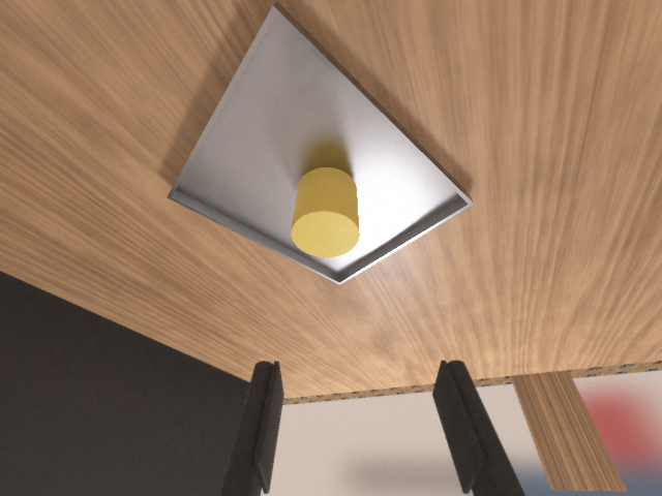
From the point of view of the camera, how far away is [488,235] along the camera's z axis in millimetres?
299

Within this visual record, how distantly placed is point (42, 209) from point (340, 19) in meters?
0.325

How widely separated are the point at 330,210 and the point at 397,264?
0.163 meters

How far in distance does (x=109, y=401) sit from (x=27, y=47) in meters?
0.550

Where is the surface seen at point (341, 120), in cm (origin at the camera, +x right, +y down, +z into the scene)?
(0.8, -9.1, 20.8)

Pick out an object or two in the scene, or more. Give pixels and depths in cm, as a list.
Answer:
- cylinder [326,213]: 20.5 cm
- tray [301,136]: 21.8 cm

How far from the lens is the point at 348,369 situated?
2.058ft

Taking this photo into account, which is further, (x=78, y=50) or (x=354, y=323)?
(x=354, y=323)

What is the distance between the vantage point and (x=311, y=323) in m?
0.464

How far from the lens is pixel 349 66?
184 mm

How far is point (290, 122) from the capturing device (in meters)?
0.210

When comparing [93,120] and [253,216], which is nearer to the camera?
[93,120]

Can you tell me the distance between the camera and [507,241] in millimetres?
306

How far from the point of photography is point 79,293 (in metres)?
0.408

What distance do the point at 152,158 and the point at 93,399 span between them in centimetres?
48.4

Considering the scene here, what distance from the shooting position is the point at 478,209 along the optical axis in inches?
10.74

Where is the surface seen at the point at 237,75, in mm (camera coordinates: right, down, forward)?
(-57, -105, 178)

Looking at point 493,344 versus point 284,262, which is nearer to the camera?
point 284,262
